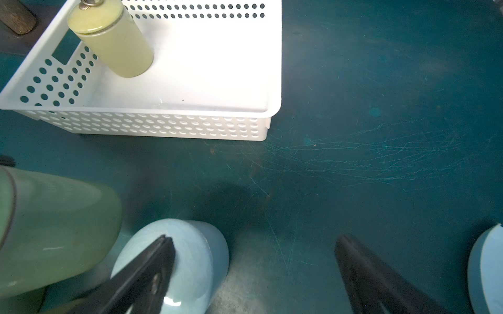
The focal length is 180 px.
- Camera view: the basket at pixel (x=212, y=62) left or right of the gripper?
- left
- how far ahead of the gripper tips is the basket at pixel (x=212, y=62) along its axis
- 30.4 centimetres
